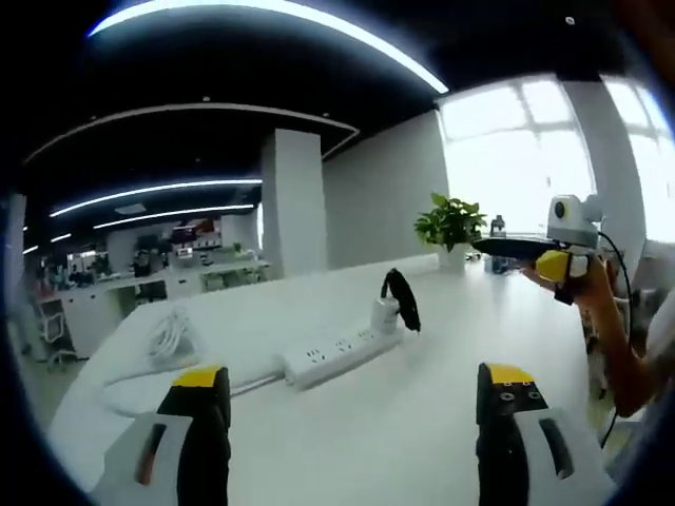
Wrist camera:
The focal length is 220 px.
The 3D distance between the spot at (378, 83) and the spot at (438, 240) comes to 2.34m.
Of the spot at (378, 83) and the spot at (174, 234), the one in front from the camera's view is the spot at (378, 83).
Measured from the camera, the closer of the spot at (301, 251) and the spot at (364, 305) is the spot at (364, 305).
